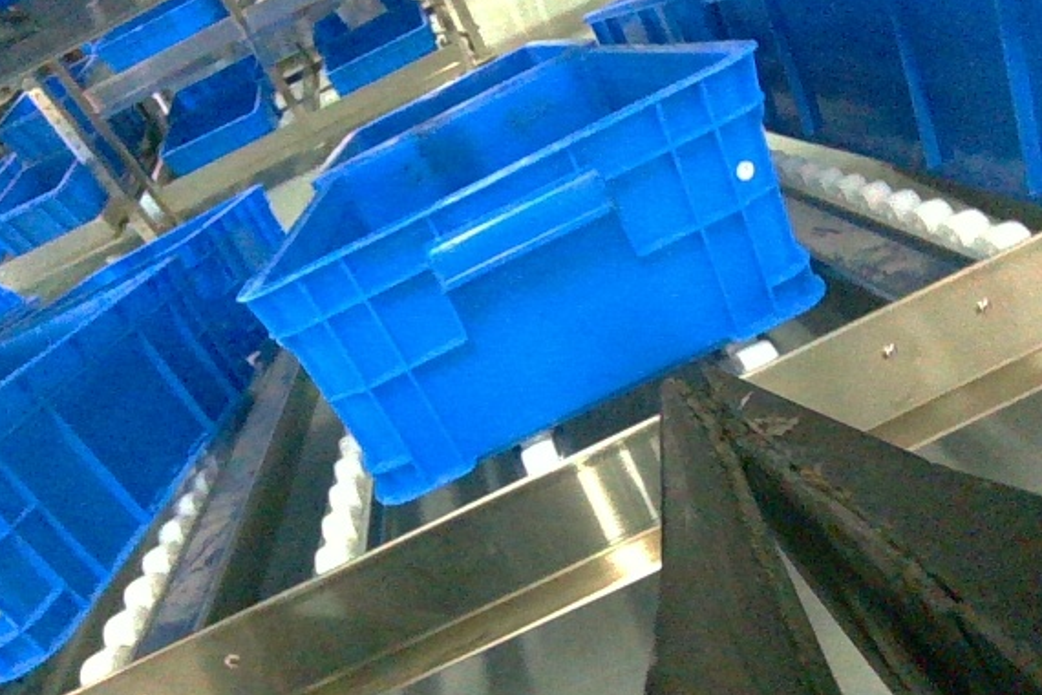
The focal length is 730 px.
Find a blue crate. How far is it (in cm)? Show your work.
Pixel: (463, 284)
Edge pixels: (301, 360), (765, 139)
Size in pixels = √((765 − 301)² + (360 − 139)²) = 514 px
Real size ≈ 29.3 cm
Depth = focal length × real size / size in pixels = 730 × 29.3 / 514 = 41.6 cm
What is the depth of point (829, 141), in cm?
66.6
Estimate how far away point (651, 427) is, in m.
0.379
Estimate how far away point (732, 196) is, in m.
0.421
